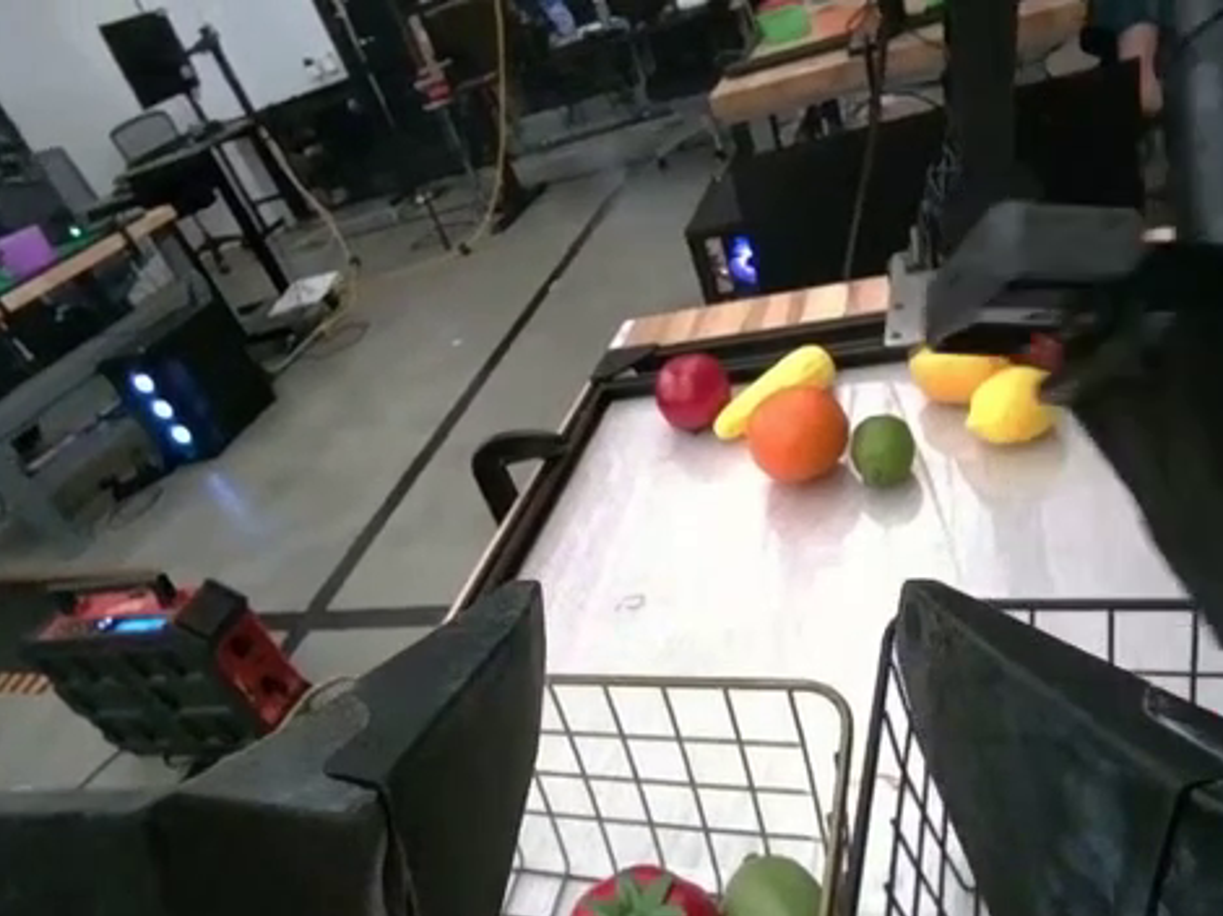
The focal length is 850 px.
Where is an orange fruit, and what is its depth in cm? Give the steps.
Location: (800, 425)
Endpoints: (748, 434), (846, 434)
Span in the image = 846 - 748 = 98 px
True span ≈ 7.4 cm
Depth = focal length × true span / span in the image = 850 × 7.4 / 98 = 64.2 cm
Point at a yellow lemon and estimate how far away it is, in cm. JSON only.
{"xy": [1008, 417], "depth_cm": 59.5}
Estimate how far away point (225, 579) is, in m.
2.624
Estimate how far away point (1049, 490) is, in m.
0.568
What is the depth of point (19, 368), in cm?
313.3
